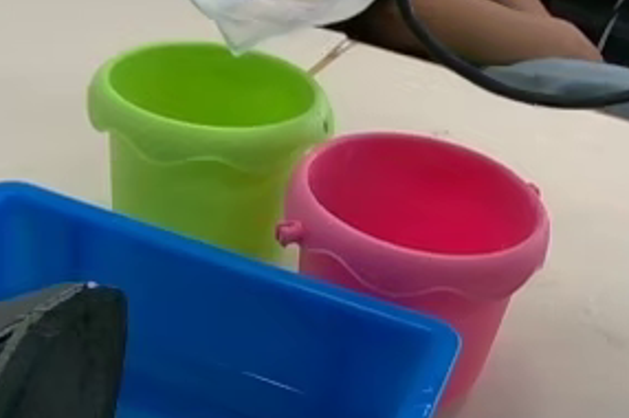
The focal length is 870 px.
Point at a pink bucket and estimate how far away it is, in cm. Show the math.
Pixel: (410, 221)
Endpoints: (327, 144), (505, 311)
Apparent size = √((505 - 327)² + (311 - 144)²) = 244 px
True size ≈ 10.0 cm
Distance = focal length · true size / apparent size = 870 · 10.0 / 244 = 35.7 cm
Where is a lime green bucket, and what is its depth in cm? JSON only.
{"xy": [177, 135], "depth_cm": 36.4}
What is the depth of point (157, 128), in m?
0.364
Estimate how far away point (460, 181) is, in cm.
37.5
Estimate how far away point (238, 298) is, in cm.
31.3
